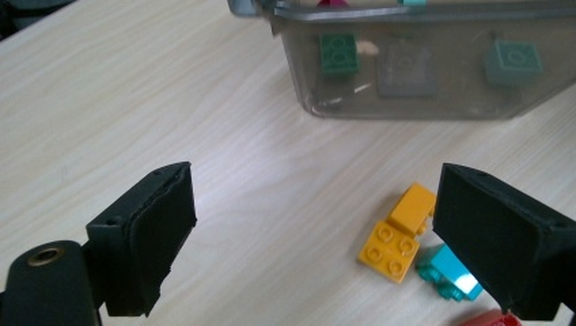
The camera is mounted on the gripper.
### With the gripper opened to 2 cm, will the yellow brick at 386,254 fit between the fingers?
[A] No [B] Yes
A

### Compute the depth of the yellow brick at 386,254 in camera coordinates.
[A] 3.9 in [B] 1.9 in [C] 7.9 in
C

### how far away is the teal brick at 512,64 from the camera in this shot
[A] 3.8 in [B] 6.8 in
B

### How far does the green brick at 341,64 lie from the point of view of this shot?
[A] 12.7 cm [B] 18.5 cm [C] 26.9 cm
B

